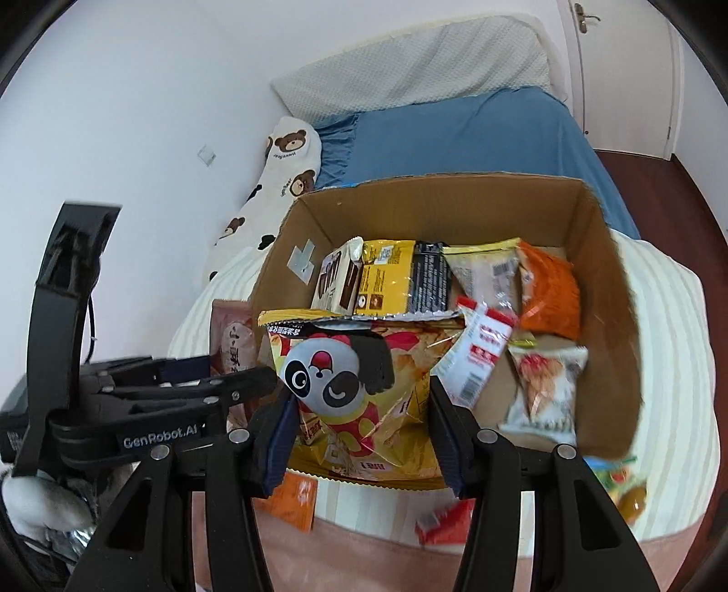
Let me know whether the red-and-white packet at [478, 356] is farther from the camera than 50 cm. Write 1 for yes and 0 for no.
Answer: 0
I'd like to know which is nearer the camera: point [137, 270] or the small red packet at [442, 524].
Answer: The small red packet at [442, 524].
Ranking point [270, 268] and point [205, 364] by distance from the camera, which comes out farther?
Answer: Point [270, 268].
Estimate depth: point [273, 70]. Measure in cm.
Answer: 115 cm.
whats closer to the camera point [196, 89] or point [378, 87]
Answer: Point [196, 89].
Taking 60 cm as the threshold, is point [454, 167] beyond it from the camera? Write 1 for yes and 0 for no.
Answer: 1
